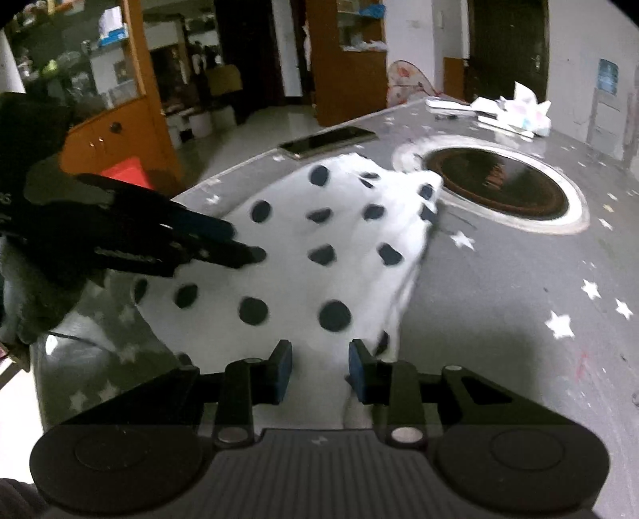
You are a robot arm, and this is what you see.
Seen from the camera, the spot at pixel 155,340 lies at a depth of 20.3cm.
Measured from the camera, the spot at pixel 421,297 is 21.2cm away.
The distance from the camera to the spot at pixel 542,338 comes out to 16.9cm.
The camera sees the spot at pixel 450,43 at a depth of 233.0cm.
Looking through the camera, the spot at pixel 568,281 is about 20.3cm away.
